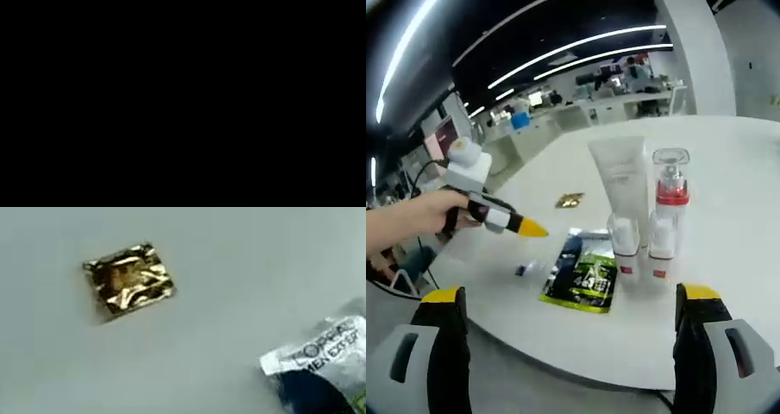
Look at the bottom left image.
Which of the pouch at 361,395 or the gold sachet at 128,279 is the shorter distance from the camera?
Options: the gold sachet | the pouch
the pouch

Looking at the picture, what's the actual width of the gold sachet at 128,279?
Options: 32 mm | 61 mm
61 mm

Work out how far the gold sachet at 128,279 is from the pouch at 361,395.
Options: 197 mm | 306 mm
197 mm

